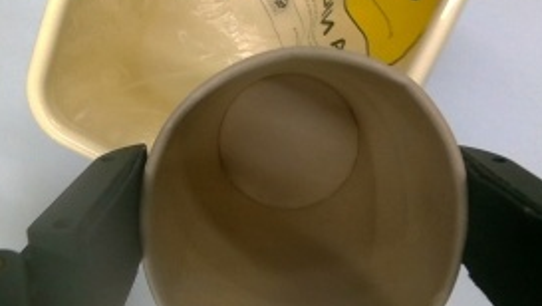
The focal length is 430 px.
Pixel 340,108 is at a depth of 16cm.
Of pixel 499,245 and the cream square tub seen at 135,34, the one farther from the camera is the cream square tub seen at 135,34.
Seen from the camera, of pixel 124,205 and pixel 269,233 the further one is pixel 269,233.
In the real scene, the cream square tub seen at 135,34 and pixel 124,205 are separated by 24cm, point to point.
